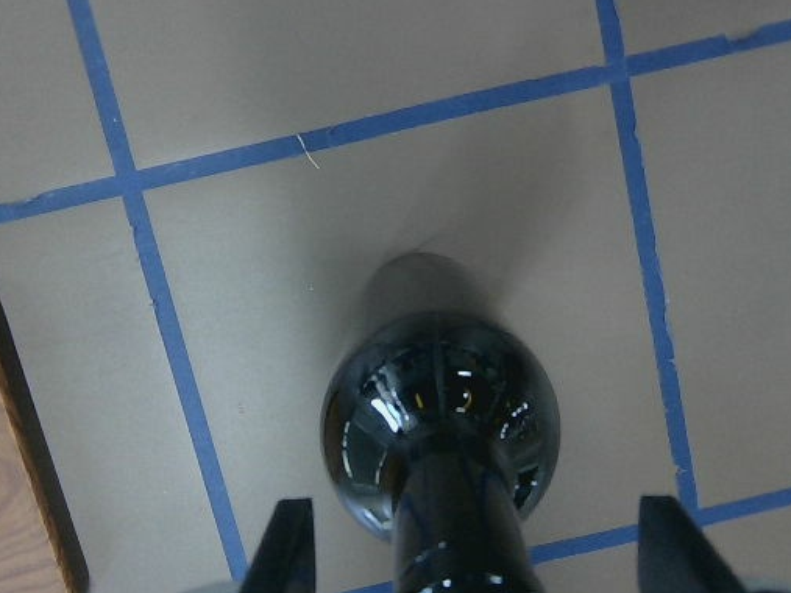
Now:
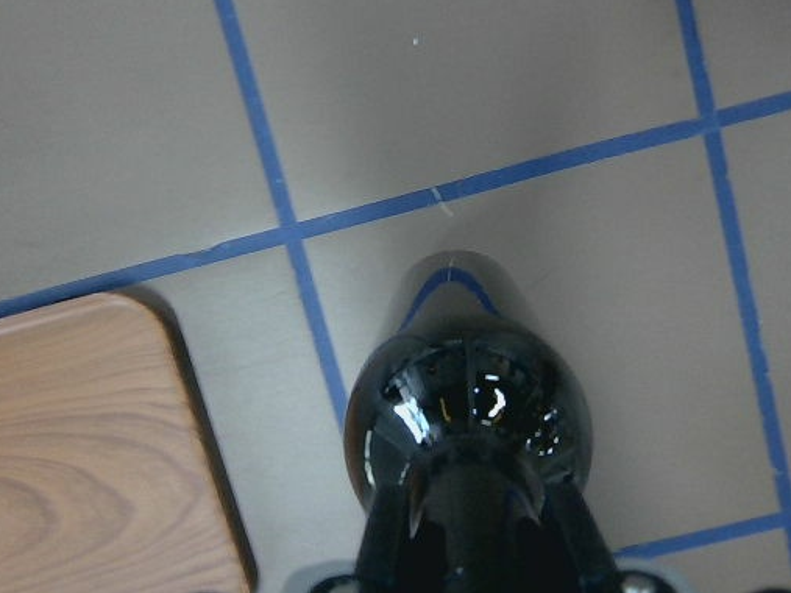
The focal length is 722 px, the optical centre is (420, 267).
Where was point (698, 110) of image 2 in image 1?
[605, 55]
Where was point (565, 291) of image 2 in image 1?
[449, 260]
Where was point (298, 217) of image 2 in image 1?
[138, 165]
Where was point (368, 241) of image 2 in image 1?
[221, 194]
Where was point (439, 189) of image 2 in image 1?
[304, 137]
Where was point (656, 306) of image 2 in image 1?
[551, 281]
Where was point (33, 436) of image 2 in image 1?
out of view
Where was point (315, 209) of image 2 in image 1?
[159, 156]
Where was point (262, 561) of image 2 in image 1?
[92, 563]
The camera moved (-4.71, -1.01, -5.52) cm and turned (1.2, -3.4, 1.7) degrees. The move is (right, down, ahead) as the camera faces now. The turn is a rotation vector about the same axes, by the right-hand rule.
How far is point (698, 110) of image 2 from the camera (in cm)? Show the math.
In image 1: (605, 55)
Lens distortion: small
With the camera's turn undone = (605, 55) rotated by (-1.2, 3.4, -1.7) degrees = (644, 62)
Parallax in x = 644 - 698 = -54 px
Pixels from centre = 644 - 420 = 224 px
Depth = (focal length * move right - pixels from centre * move ahead) / parallax = (722 * (-4.71) - 224 * (-5.52)) / (-54) = (-3400.62 - (-1236.48)) / (-54) = -2164.14 / (-54) = 40.1 cm
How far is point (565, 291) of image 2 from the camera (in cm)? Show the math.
In image 1: (449, 260)
Lens distortion: small
With the camera's turn undone = (449, 260) rotated by (-1.2, 3.4, -1.7) degrees = (492, 274)
Parallax in x = 492 - 565 = -73 px
Pixels from centre = 492 - 420 = 72 px
Depth = (focal length * move right - pixels from centre * move ahead) / parallax = (722 * (-4.71) - 72 * (-5.52)) / (-73) = (-3400.62 - (-397.44)) / (-73) = -3003.18 / (-73) = 41.1 cm
